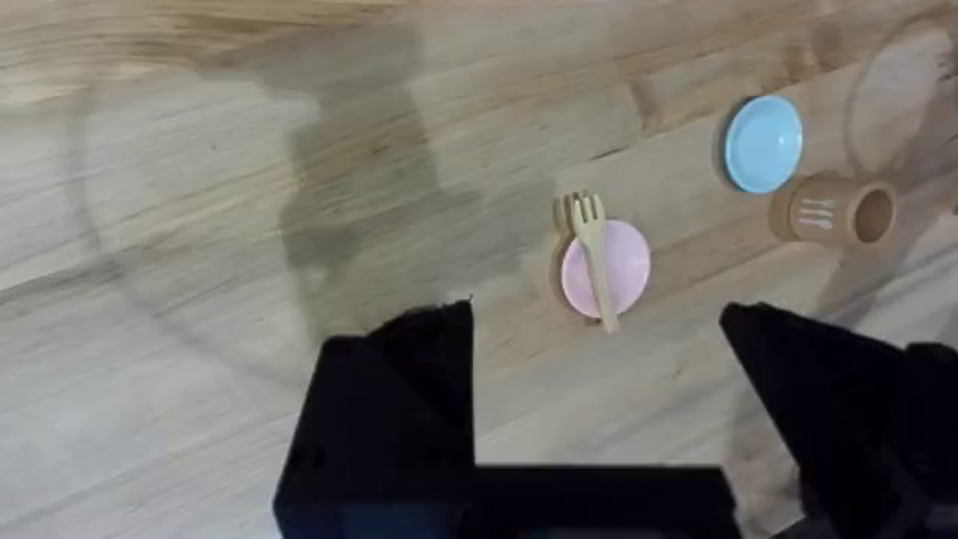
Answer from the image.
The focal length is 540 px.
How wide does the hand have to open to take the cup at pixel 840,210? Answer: Approximately 57 millimetres.
